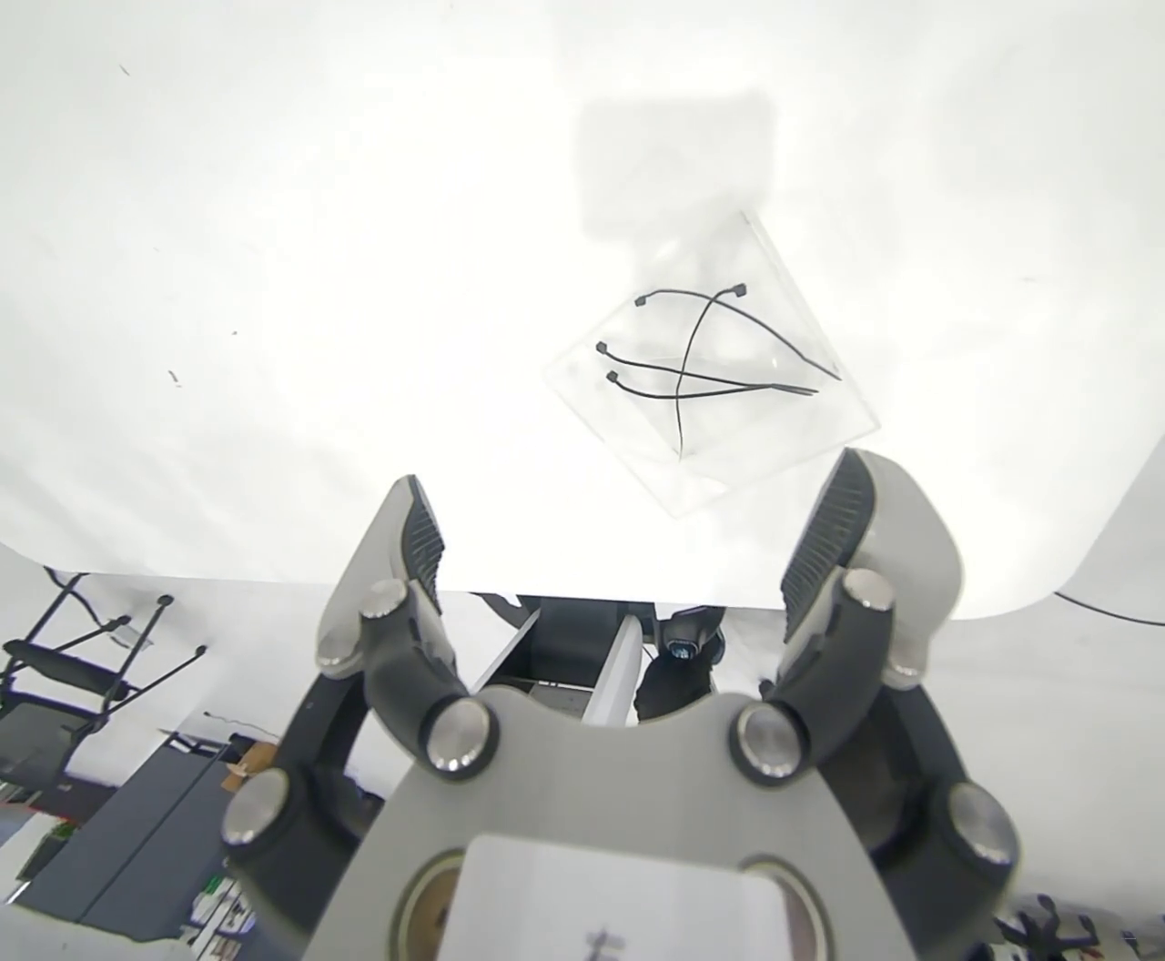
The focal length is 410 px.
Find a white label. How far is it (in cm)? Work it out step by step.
Pixel: (528, 899)
Edge pixels: (454, 897), (783, 897)
Size in the image = 783 - 454 = 329 px
Actual size ≈ 3.5 cm
Distance from the camera = focal length × actual size / size in the image = 410 × 3.5 / 329 = 4.4 cm
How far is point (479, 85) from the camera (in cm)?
14.6
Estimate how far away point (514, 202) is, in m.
0.17
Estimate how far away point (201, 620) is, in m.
2.24
